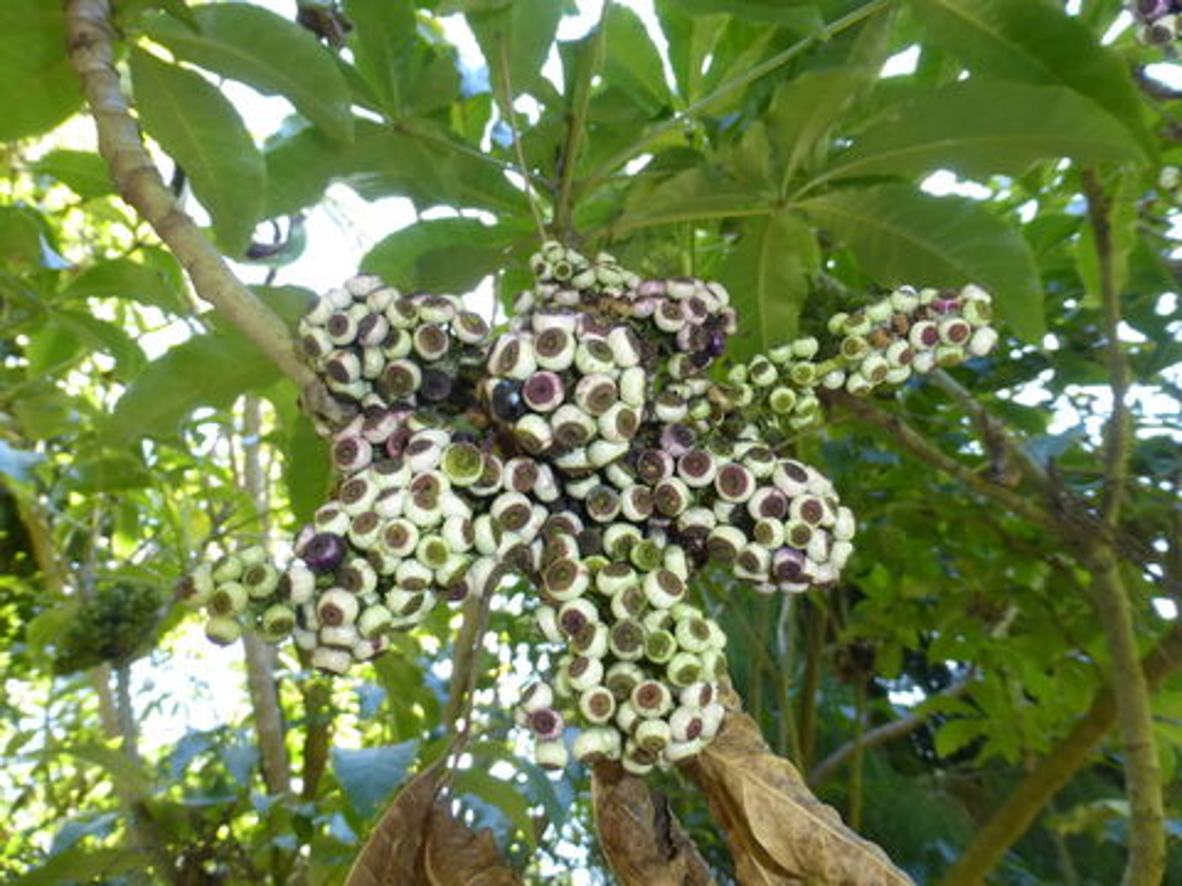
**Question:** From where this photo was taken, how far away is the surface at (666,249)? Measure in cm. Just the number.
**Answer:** 99.7

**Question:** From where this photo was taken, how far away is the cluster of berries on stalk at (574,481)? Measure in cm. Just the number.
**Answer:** 63.5

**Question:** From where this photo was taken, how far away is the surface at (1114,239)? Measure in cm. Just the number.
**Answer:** 99.5

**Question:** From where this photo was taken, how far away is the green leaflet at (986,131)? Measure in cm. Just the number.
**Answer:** 81.0

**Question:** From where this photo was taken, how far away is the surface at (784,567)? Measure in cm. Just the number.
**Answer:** 65.8

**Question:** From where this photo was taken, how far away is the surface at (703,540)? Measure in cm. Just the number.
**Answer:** 65.6

